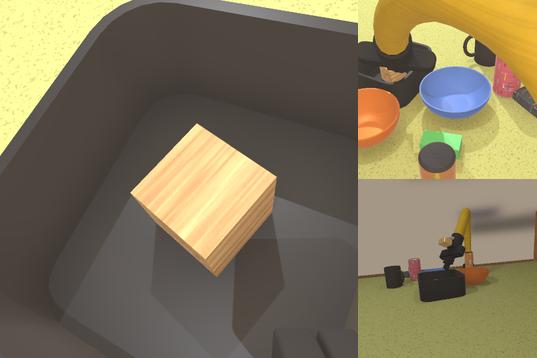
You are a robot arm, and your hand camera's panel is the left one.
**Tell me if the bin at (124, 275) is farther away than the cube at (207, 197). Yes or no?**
Yes.

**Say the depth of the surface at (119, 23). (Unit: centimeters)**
17 cm.

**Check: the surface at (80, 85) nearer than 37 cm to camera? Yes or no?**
Yes.

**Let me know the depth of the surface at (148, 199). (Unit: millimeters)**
154 mm.

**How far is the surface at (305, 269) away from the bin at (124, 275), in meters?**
0.10 m.

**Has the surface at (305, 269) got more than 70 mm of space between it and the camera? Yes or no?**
Yes.

